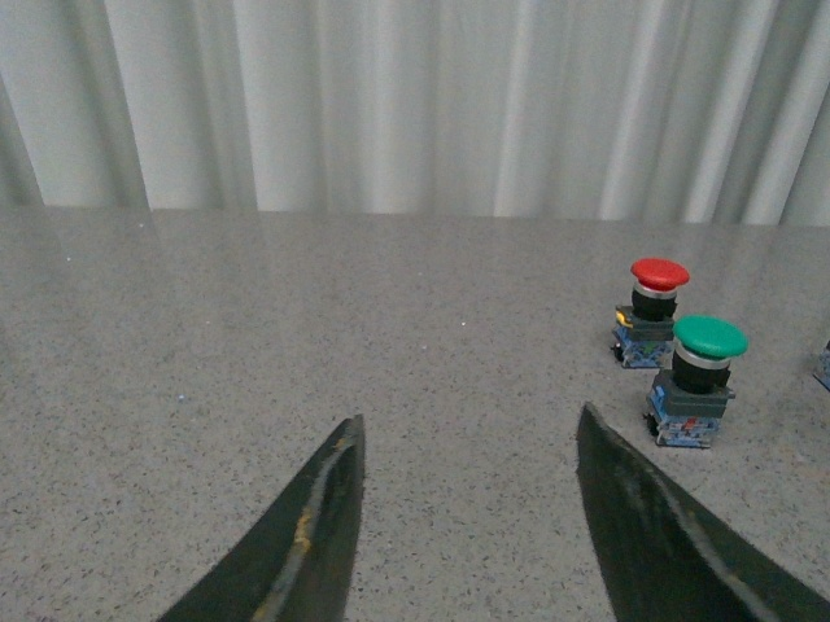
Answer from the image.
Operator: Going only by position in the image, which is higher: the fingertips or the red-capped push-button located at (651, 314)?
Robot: The red-capped push-button located at (651, 314).
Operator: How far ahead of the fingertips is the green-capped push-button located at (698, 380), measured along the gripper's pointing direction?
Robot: 155 mm.
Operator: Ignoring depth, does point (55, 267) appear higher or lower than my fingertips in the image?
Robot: Higher.
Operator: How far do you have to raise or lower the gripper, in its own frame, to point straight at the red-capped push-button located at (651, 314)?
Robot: Down by 111 mm.
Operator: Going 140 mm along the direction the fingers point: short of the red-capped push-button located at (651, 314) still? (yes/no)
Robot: Yes.
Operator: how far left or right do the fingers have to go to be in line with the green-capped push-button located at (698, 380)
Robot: Right by 150 mm.
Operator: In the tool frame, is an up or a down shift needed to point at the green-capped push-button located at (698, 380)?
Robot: Down.
